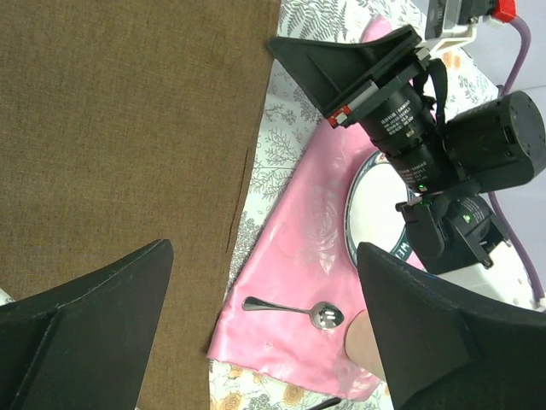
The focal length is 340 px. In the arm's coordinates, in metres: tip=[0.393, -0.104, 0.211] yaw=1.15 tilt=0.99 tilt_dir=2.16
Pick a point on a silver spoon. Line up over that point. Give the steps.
Silver spoon: pixel (325, 315)
Going straight down, the gripper lands at: (130, 213)
Error right in the image ≈ 0.249 m
Error up in the image ≈ -0.155 m
Image right, in the arm's axes = (cos(yaw), sin(yaw)) = (cos(1.15), sin(1.15)) = (0.408, 0.913)
Image up, in the arm's axes = (-sin(yaw), cos(yaw)) = (-0.913, 0.408)
Move = error right × image right + error up × image up = 0.249 × (0.408, 0.913) + (-0.155) × (-0.913, 0.408) = (0.243, 0.164) m
New position = tip + move = (0.393, -0.104) + (0.243, 0.164) = (0.636, 0.060) m
Distance to move = √(0.243² + 0.164²) = 0.293 m
Lined up before the move (within 0.02 m)? 0.293 ≥ 0.02, so no
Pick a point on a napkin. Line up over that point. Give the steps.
Napkin: pixel (299, 266)
Going straight down, the gripper lands at: (130, 213)
Error right in the image ≈ 0.202 m
Error up in the image ≈ -0.080 m
Image right, in the arm's axes = (cos(yaw), sin(yaw)) = (cos(1.15), sin(1.15)) = (0.408, 0.913)
Image up, in the arm's axes = (-sin(yaw), cos(yaw)) = (-0.913, 0.408)
Move = error right × image right + error up × image up = 0.202 × (0.408, 0.913) + (-0.080) × (-0.913, 0.408) = (0.155, 0.152) m
New position = tip + move = (0.393, -0.104) + (0.155, 0.152) = (0.548, 0.048) m
Distance to move = √(0.155² + 0.152²) = 0.217 m
Lined up before the move (within 0.02 m)? 0.217 ≥ 0.02, so no
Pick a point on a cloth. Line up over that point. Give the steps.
Cloth: pixel (128, 141)
Going straight down, the gripper lands at: (130, 213)
Error right in the image ≈ -0.001 m
Error up in the image ≈ 0.062 m
Image right, in the arm's axes = (cos(yaw), sin(yaw)) = (cos(1.15), sin(1.15)) = (0.408, 0.913)
Image up, in the arm's axes = (-sin(yaw), cos(yaw)) = (-0.913, 0.408)
Move = error right × image right + error up × image up = -0.001 × (0.408, 0.913) + 0.062 × (-0.913, 0.408) = (-0.057, 0.024) m
New position = tip + move = (0.393, -0.104) + (-0.057, 0.024) = (0.336, -0.080) m
Distance to move = √((-0.057)² + 0.024²) = 0.062 m
Lined up before the move (within 0.02 m)? 0.062 ≥ 0.02, so no
